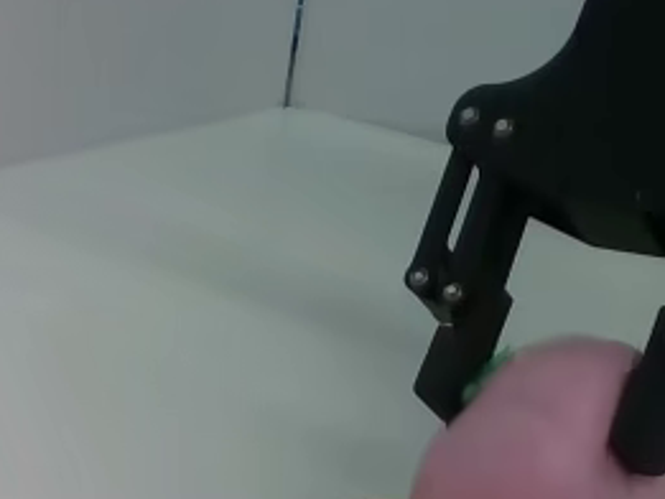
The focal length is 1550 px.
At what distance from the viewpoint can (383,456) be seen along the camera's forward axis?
0.478 metres

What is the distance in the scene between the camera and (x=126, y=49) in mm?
761

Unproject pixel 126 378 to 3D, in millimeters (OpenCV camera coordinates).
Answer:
(-67, 42, 509)

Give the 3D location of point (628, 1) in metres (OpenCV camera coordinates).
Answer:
(0.059, -0.050, 0.311)

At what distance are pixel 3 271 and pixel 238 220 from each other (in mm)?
132

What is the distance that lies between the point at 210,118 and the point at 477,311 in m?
0.530

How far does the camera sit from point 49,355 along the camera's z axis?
51.8cm

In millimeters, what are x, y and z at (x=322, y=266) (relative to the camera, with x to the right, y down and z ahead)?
(-4, 7, 646)

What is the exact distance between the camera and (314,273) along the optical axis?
2.091 ft

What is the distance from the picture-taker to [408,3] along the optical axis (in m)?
0.871

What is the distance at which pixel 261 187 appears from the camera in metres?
0.745

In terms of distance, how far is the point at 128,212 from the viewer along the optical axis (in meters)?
0.679

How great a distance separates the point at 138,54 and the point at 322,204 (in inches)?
4.82

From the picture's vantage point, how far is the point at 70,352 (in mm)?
523

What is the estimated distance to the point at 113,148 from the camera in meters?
0.771
